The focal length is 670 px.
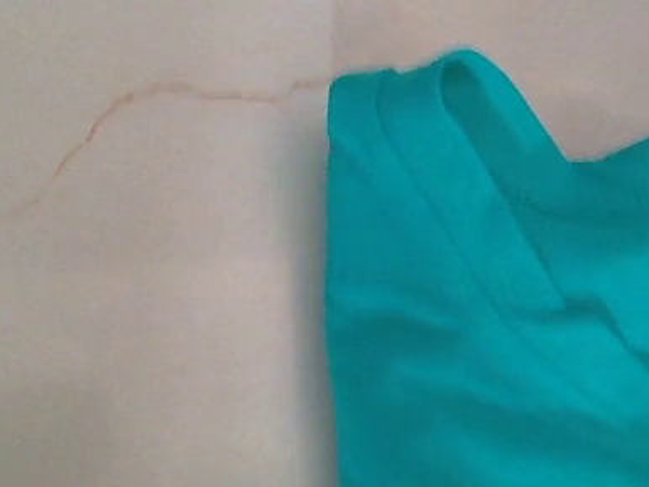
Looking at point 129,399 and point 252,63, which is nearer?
point 129,399

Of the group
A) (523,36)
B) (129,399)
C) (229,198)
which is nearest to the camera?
(129,399)

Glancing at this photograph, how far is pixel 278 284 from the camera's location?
166 mm

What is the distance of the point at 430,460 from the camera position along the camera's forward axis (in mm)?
150

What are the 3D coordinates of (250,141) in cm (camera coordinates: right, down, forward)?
(-1.8, -2.6, 17.3)

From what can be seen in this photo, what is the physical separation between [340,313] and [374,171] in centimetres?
3.4

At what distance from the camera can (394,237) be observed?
156 mm

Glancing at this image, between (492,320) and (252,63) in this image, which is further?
(252,63)

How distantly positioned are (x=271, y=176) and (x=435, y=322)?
0.056 metres

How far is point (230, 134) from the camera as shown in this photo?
17.1 centimetres

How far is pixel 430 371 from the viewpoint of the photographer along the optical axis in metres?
0.154

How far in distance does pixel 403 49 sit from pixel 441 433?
0.112 meters

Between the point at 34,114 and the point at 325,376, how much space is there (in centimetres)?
8.9

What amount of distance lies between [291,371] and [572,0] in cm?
16.7

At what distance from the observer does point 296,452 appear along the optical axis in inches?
6.18

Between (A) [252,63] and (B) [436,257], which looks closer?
(B) [436,257]

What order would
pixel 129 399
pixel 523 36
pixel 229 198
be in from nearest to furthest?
1. pixel 129 399
2. pixel 229 198
3. pixel 523 36

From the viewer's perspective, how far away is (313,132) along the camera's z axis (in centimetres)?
18.1

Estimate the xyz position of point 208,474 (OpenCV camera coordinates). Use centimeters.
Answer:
(-2.6, 5.2, 14.8)

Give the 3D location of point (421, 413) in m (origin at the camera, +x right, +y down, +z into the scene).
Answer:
(0.023, 0.040, 0.152)

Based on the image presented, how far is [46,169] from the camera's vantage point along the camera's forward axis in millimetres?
152

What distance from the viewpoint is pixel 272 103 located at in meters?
0.178

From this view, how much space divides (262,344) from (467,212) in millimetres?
58
